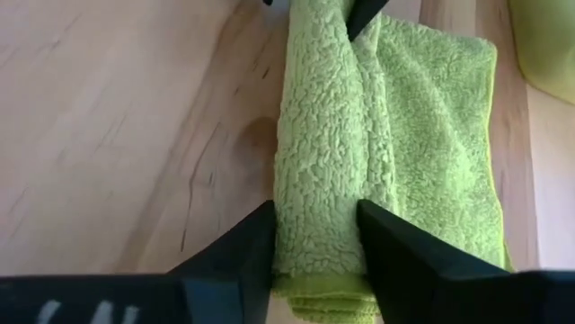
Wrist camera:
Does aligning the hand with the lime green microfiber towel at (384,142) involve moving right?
Yes
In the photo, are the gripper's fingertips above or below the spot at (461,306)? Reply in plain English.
The gripper's fingertips appear above the spot at (461,306) in the photo.
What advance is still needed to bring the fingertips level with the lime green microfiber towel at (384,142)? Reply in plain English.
Looking down the gripper's axis, the fingertips are behind the lime green microfiber towel at (384,142) by 0.021 m.
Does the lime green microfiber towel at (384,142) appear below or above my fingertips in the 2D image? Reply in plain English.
In the 2D image, the lime green microfiber towel at (384,142) is above the fingertips.
